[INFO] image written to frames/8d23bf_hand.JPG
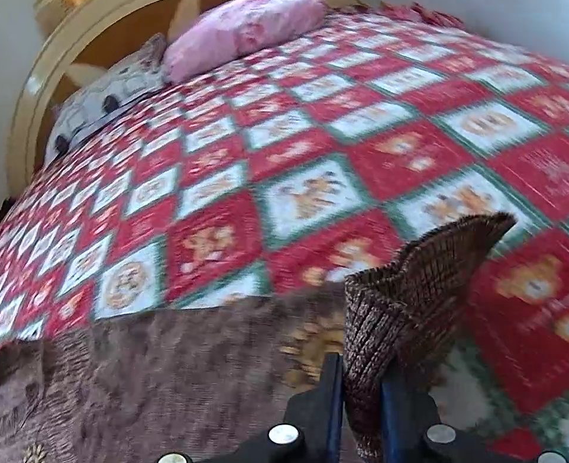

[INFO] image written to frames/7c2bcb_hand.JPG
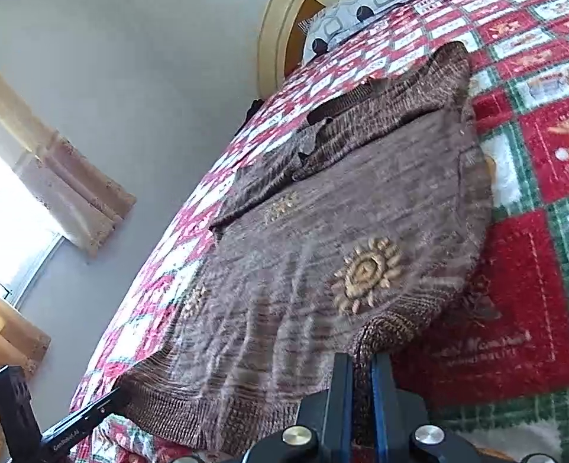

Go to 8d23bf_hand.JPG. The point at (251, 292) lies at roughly 9.8 inches from the camera.
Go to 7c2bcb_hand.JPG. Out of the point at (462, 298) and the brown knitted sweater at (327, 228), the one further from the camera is the brown knitted sweater at (327, 228).
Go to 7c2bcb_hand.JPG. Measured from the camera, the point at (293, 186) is 18.7 inches away.
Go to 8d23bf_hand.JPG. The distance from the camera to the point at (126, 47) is 52.3 inches.
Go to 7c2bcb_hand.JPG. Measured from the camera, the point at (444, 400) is 5.5 inches away.
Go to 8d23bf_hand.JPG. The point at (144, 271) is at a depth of 12.8 inches.
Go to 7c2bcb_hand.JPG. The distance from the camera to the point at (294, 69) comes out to 78.2 inches.
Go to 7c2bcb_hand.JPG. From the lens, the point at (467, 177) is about 8.2 inches away.
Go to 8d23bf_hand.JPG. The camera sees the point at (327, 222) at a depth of 10.9 inches.
